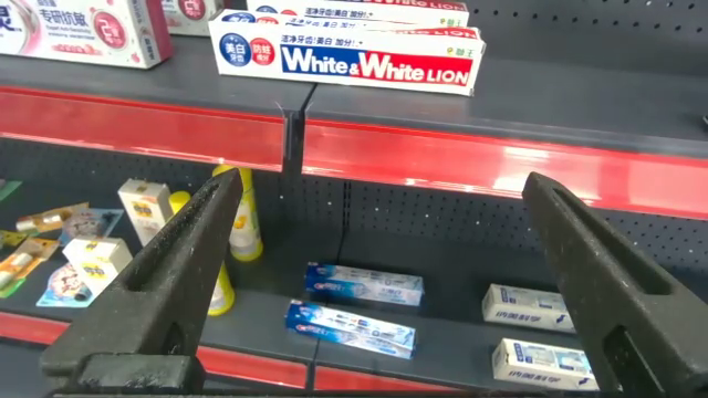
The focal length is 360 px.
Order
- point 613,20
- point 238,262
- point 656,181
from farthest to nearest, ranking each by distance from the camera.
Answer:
point 238,262 > point 613,20 > point 656,181

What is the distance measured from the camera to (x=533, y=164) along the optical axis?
252 mm

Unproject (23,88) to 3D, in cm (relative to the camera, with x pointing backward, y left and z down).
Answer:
(-27.9, 26.0, -8.9)

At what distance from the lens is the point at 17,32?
0.304m

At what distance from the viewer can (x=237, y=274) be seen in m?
0.650

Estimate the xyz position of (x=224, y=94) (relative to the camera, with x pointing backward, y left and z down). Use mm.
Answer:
(-278, 101, -84)

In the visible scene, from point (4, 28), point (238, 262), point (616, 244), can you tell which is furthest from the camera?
point (238, 262)

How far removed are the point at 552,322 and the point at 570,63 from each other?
415 millimetres

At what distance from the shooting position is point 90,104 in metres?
0.277

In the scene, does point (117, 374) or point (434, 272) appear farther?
point (434, 272)

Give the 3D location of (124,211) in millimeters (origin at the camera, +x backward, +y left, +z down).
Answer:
(-745, 480, 18)

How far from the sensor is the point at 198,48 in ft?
1.156

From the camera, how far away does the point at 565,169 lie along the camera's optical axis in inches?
9.87

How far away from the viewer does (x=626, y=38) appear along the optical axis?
1.462 ft

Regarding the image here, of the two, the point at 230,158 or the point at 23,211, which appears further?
the point at 23,211

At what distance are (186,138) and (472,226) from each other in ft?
1.931

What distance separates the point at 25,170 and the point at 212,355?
63.5cm

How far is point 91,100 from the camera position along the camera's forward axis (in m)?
0.275

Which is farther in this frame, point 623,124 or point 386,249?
point 386,249

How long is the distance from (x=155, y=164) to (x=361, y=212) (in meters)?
0.430

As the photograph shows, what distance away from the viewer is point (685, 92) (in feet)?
1.060

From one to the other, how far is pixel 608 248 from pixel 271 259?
0.636 meters
